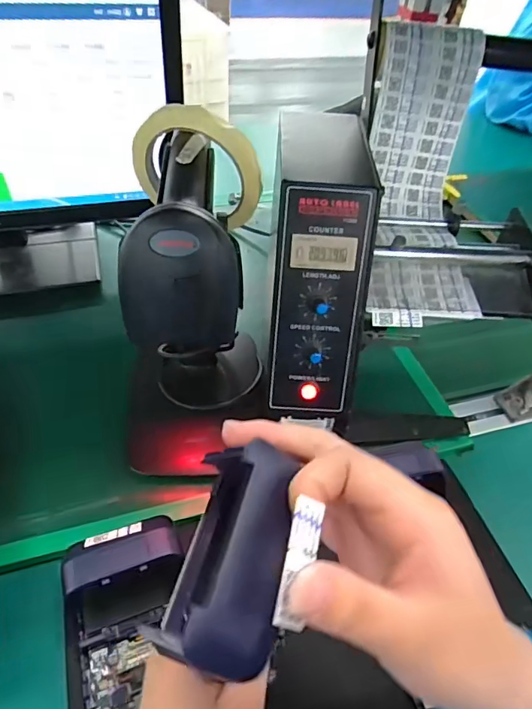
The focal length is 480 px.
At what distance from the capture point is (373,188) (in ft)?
1.103

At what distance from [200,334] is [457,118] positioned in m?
0.300

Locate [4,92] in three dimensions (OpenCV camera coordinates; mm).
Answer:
(-233, -235, 428)

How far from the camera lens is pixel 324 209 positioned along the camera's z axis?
1.117 ft

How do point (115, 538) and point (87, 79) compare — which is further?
point (87, 79)

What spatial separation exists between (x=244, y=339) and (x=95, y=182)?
0.779ft

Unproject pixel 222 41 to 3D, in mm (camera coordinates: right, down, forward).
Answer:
(-108, -779, 1192)

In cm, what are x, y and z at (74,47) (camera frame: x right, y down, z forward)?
(-16.9, -27.0, 42.1)

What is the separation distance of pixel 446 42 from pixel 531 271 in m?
0.196

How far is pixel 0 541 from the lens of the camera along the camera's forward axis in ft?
1.205

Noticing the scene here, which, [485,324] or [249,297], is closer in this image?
[249,297]

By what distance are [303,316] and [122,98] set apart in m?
0.292

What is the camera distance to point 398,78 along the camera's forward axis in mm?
386

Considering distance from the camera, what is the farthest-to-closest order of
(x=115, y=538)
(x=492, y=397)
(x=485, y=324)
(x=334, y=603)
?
(x=485, y=324) → (x=492, y=397) → (x=115, y=538) → (x=334, y=603)

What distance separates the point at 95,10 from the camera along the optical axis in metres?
0.403

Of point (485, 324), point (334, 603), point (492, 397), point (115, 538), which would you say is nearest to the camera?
point (334, 603)

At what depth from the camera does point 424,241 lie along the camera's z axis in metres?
0.405

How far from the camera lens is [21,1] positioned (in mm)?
386

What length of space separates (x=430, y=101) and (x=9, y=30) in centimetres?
35.5

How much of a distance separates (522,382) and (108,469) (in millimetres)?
432

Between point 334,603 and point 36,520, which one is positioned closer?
point 334,603

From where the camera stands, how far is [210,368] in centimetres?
46.9

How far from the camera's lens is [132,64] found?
443 mm
